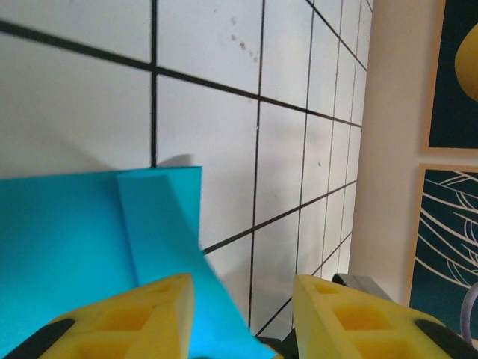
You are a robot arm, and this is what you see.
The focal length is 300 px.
Input: Where does the teal-blue paper sheet seen at (87, 237) sit, left or right, with respect to the gripper? Answer in a sentence.
Output: Pretty sure it's left.
Input: In gripper-forward terms, how far away is the teal-blue paper sheet seen at (87, 237) from the tips, in centimeters? Answer in a sentence.
Output: That'd be 2.6 cm.
